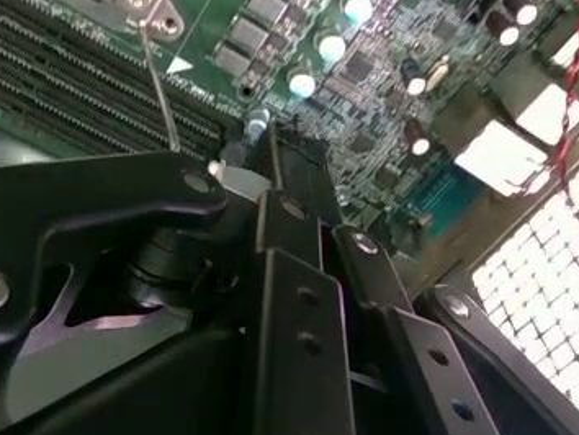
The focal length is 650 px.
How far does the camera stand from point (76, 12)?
0.192 m

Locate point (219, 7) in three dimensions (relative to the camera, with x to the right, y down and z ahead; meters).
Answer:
(-0.021, -0.064, 0.194)

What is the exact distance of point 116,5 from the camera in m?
0.189

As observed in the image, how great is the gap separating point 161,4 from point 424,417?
0.151 m

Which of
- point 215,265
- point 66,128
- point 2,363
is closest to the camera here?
point 2,363

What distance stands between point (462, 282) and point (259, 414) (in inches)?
5.96

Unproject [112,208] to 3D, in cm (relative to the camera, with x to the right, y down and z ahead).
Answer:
(-2.6, -0.1, 9.5)

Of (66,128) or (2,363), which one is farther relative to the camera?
(66,128)

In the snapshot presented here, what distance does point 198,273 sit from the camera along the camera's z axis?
11.1 centimetres

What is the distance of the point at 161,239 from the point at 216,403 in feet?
0.119

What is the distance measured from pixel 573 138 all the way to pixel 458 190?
1.67 inches

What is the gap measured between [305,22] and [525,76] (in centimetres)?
6.7

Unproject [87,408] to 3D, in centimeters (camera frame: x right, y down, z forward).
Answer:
(-2.2, 2.0, 6.8)

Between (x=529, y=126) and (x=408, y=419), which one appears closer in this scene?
(x=408, y=419)

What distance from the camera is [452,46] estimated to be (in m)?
0.204

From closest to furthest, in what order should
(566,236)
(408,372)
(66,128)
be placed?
(408,372) < (566,236) < (66,128)

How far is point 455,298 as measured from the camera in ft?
0.411

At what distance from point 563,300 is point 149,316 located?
113 millimetres

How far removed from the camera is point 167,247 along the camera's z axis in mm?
107

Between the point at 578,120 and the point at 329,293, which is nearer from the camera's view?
the point at 329,293

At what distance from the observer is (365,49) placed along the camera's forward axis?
8.03 inches

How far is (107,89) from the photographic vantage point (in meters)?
0.206

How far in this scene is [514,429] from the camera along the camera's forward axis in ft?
0.338
